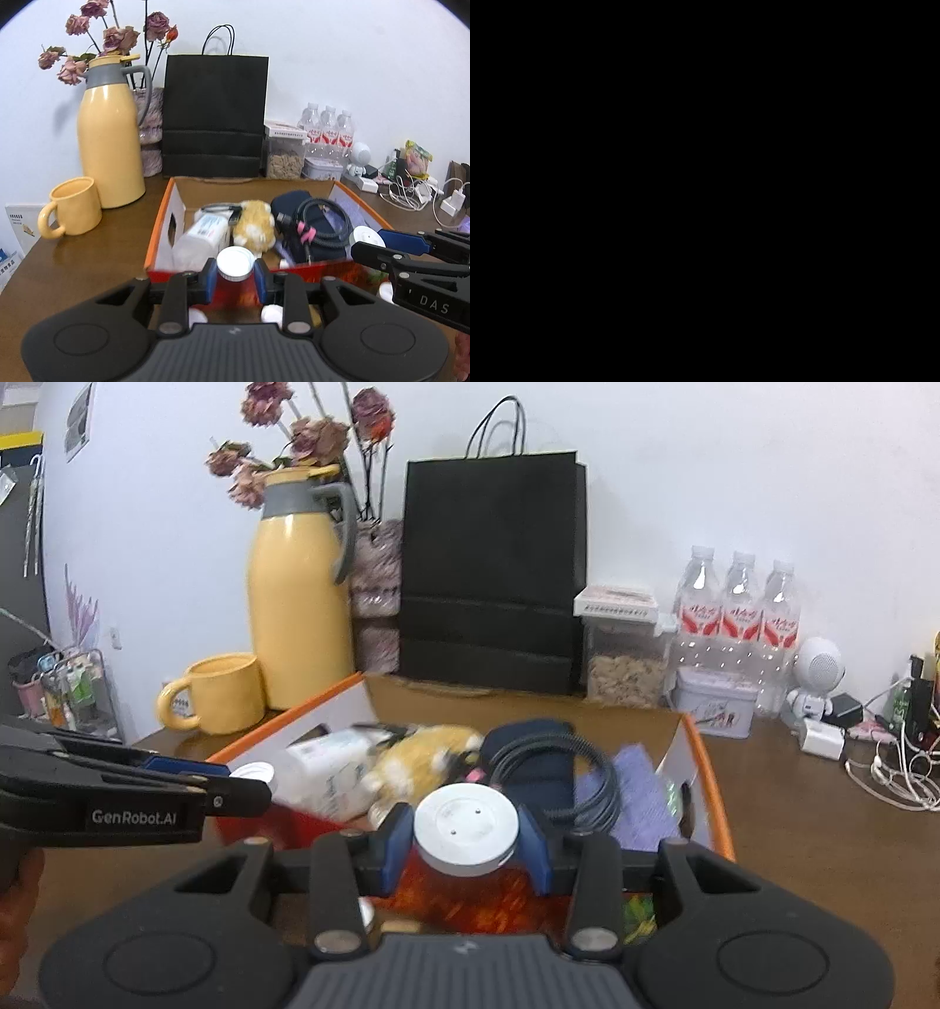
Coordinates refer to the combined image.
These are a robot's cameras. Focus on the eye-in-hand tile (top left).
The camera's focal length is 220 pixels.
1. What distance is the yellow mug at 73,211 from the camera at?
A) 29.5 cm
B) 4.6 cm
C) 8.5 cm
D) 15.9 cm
A) 29.5 cm
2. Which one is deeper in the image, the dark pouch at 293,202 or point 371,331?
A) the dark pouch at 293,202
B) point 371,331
A) the dark pouch at 293,202
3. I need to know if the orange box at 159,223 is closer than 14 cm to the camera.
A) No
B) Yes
A) No
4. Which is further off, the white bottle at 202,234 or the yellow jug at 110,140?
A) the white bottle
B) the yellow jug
B) the yellow jug
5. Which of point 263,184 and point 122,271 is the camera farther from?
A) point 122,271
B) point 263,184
B) point 263,184
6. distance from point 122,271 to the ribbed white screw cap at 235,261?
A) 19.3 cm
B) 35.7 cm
A) 19.3 cm
